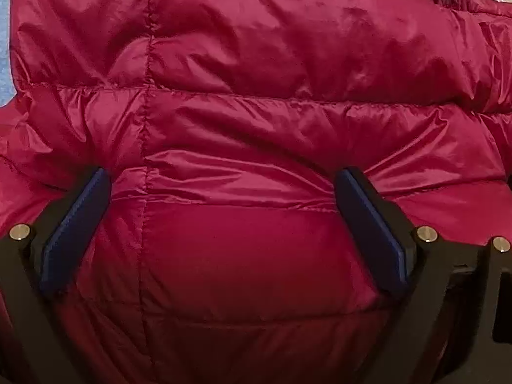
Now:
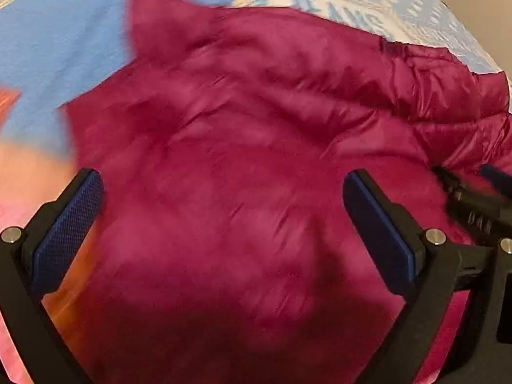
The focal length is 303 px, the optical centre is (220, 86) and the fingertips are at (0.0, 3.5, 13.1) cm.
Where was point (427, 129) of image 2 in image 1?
[507, 120]
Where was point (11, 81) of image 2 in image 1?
out of view
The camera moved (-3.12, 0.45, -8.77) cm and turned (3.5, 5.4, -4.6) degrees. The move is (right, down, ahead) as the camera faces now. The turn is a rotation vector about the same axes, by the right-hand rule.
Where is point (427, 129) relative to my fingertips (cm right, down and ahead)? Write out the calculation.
In image 1: (507, 120)
Lens distortion: too large to triangulate
Depth ≈ 19.5 cm
Right of the camera ≈ 16.3 cm
Down from the camera ≈ 3.4 cm
From the fingertips = (right, down, depth) − fingertips = (16.3, 3.4, 19.5) − (0.0, 3.5, 13.1) = (16.3, -0.1, 6.4) cm
Between the fingers? no
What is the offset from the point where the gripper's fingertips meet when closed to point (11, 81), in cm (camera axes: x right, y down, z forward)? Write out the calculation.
In image 1: out of view, so can't triangulate
Depth ≈ 20.7 cm
Right of the camera ≈ -17.3 cm
Down from the camera ≈ -0.5 cm
From the fingertips = (right, down, depth) − fingertips = (-17.3, -0.5, 20.7) − (0.0, 3.5, 13.1) = (-17.3, -4.0, 7.6) cm
Between the fingers? no
